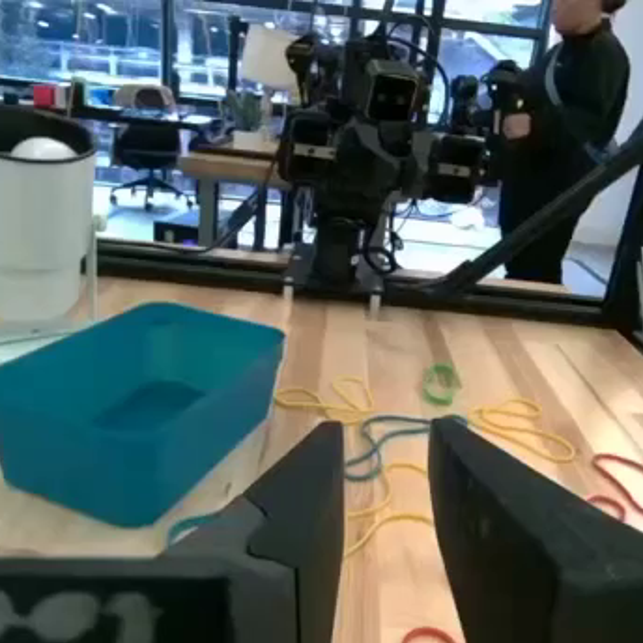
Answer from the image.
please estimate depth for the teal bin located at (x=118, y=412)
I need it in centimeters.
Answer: 45.7
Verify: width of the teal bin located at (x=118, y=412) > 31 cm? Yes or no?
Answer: no
